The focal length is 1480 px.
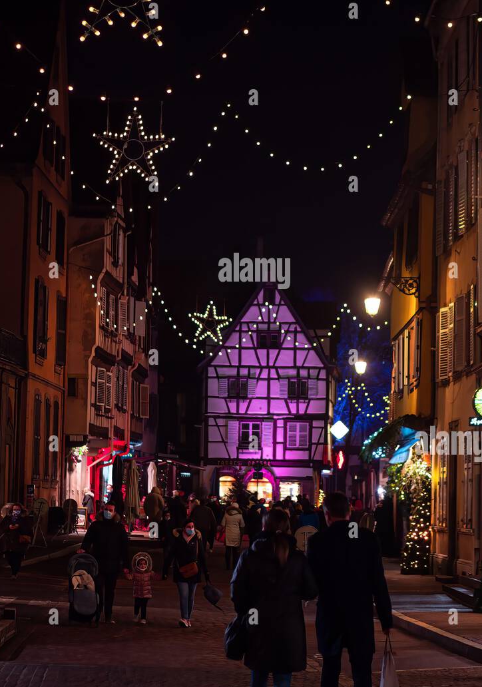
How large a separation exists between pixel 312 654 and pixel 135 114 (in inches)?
1524

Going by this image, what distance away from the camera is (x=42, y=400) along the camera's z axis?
48099 mm

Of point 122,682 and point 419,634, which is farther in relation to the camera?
point 419,634

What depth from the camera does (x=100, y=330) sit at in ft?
178

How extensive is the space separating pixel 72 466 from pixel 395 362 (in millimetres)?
15624

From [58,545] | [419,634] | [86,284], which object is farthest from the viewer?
[86,284]

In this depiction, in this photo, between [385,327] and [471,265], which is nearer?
[471,265]

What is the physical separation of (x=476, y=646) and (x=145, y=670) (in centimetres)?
371

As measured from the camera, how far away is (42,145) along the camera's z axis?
152ft

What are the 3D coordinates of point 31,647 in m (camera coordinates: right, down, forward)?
(-2.33, 3.38, 16.62)

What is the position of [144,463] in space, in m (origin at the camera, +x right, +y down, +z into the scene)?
(-4.47, 5.54, 68.72)

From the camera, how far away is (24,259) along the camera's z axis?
1771 inches

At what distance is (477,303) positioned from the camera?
27154mm

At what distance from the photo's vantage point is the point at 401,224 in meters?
41.6

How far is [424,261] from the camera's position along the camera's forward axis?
35.0 metres

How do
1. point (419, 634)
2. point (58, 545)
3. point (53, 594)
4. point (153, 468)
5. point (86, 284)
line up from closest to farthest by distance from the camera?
1. point (419, 634)
2. point (53, 594)
3. point (58, 545)
4. point (86, 284)
5. point (153, 468)

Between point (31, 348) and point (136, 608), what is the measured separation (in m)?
25.8

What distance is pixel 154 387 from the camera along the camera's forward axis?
79.0 m

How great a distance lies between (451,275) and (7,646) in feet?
54.5

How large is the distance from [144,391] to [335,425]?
30.9 feet

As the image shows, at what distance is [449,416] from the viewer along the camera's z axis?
31.8 metres

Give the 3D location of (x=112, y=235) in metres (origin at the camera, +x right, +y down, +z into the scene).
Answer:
(-4.82, -4.05, 55.55)

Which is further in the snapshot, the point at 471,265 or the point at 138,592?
the point at 471,265
